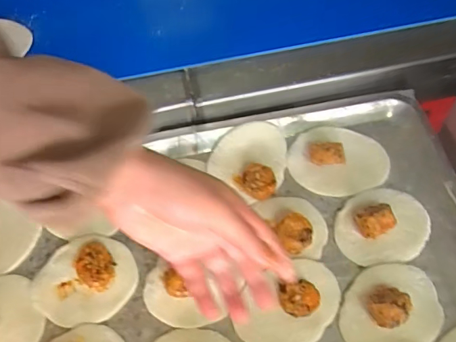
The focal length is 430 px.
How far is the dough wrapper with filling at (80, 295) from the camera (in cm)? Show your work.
Endpoints: (31, 282), (138, 282)
Actual size: about 11.1 cm
Size in the image = 138 - 31 = 107 px
Depth = focal length * actual size / size in the image = 430 * 11.1 / 107 = 44.6 cm
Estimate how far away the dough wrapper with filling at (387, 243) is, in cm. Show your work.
Endpoints: (333, 227), (431, 227)
Actual size: about 10.6 cm
Size in the image = 431 - 333 = 98 px
Depth = focal length * actual size / size in the image = 430 * 10.6 / 98 = 46.5 cm
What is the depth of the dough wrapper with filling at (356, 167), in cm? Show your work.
Endpoints: (286, 161), (390, 161)
Actual size: about 12.3 cm
Size in the image = 390 - 286 = 104 px
Depth = focal length * actual size / size in the image = 430 * 12.3 / 104 = 50.9 cm
